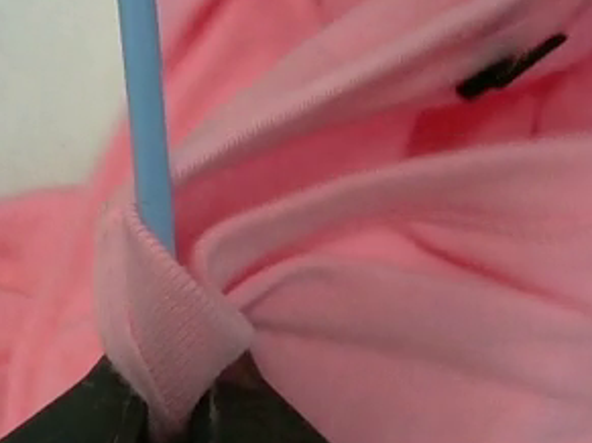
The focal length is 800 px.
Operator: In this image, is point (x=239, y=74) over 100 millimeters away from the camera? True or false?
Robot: True
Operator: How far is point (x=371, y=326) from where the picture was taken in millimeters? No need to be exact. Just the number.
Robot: 183
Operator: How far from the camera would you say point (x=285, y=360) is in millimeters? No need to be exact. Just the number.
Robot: 180
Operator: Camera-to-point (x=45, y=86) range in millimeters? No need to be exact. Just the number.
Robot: 247
